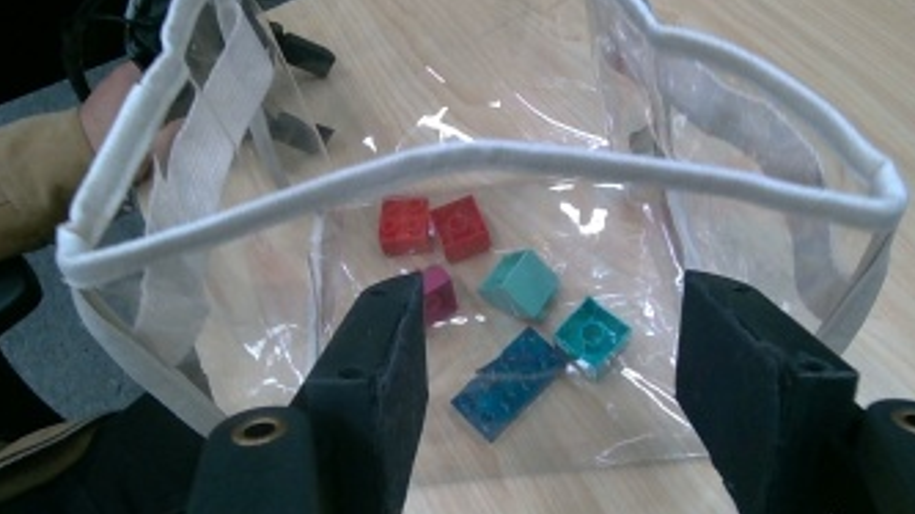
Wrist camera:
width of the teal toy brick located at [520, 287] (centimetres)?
roughly 3.6 cm
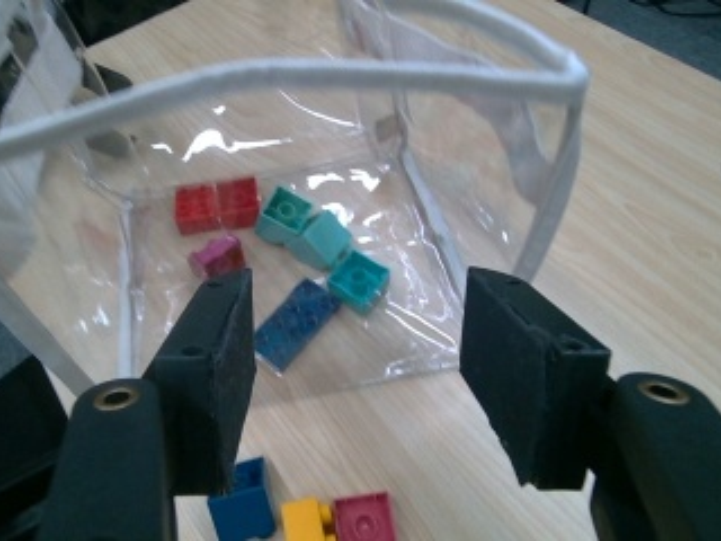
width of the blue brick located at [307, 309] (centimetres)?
roughly 2.9 cm
